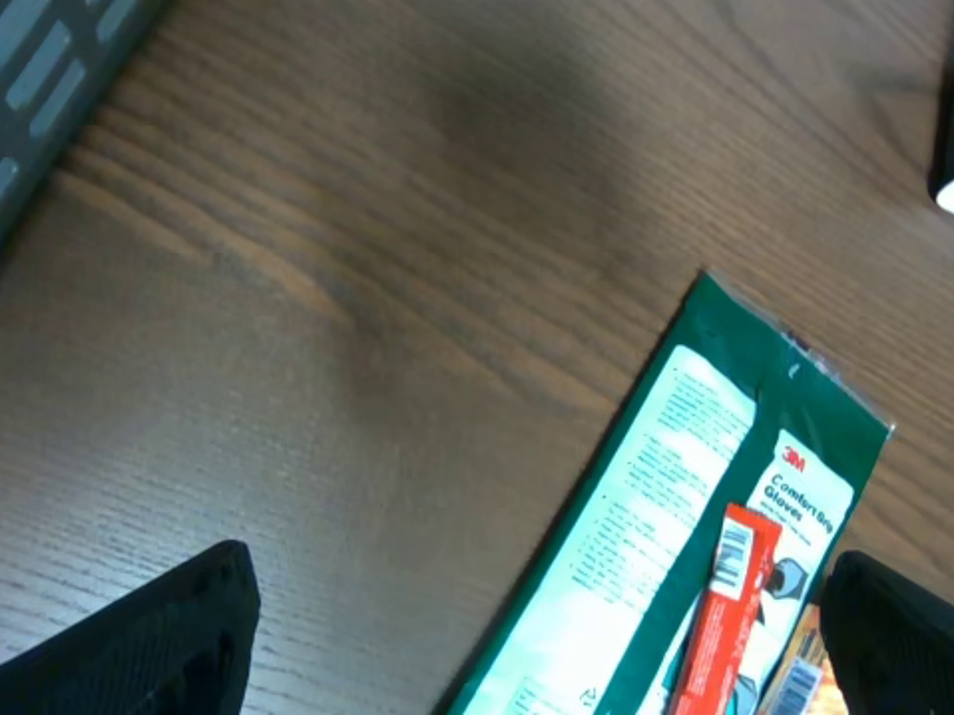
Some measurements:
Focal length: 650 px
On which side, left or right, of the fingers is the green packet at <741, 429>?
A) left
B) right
B)
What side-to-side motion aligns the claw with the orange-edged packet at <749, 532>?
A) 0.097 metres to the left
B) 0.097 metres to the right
B)
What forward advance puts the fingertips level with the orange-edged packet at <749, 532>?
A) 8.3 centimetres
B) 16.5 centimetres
B)
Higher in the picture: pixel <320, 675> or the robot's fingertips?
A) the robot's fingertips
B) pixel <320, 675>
A)
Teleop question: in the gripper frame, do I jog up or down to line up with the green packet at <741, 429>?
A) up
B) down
B)
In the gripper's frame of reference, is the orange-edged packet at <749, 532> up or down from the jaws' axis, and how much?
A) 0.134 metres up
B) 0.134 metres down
B)
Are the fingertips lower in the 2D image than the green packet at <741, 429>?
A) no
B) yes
B)
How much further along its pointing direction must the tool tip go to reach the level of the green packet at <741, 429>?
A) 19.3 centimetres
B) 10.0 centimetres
A)
